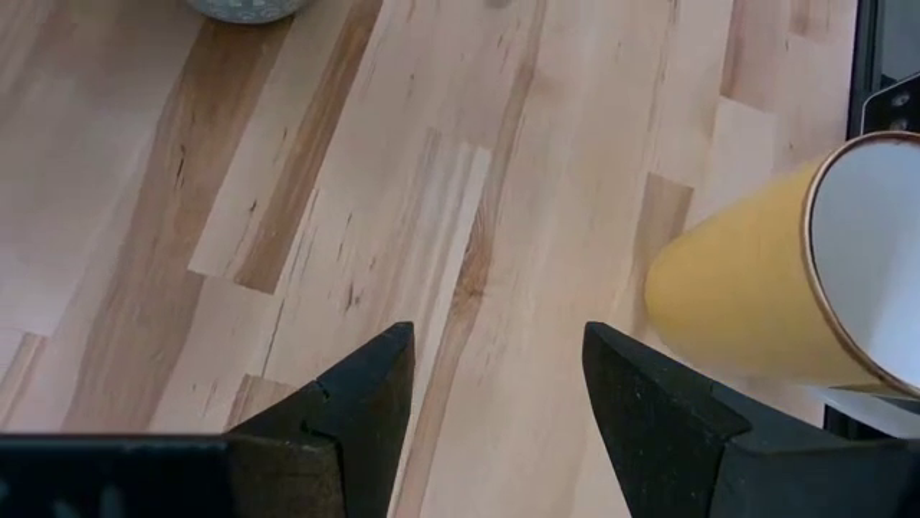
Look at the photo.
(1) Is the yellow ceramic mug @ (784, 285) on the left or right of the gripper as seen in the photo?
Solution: Right
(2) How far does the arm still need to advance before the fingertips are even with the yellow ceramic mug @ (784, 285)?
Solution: Around 5.5 cm
